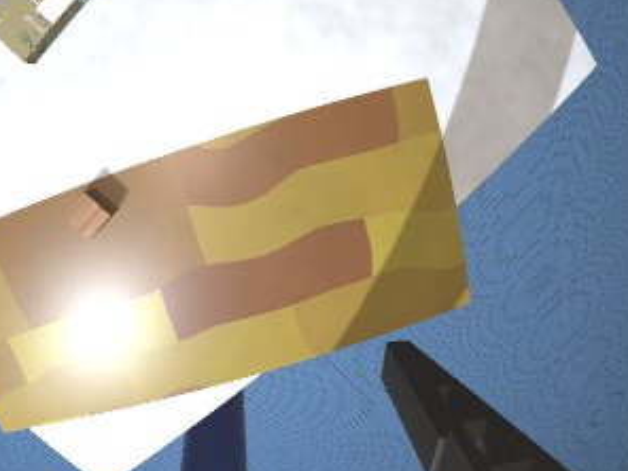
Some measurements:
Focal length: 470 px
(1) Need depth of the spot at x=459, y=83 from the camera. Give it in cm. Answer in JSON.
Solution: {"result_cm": 40.3}
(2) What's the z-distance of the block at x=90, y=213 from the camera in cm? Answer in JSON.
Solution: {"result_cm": 34.6}
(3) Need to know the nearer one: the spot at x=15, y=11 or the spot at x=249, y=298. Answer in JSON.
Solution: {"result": "spot at x=15, y=11"}
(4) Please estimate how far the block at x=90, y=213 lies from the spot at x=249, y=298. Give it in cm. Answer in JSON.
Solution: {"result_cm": 16.1}
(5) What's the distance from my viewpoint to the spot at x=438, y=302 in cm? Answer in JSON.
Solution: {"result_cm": 45.5}
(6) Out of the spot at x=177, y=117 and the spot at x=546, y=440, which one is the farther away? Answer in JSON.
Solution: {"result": "spot at x=546, y=440"}
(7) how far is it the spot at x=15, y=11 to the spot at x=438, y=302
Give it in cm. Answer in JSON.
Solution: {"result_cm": 47.1}
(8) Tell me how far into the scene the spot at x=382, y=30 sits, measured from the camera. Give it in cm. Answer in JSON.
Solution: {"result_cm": 37.9}
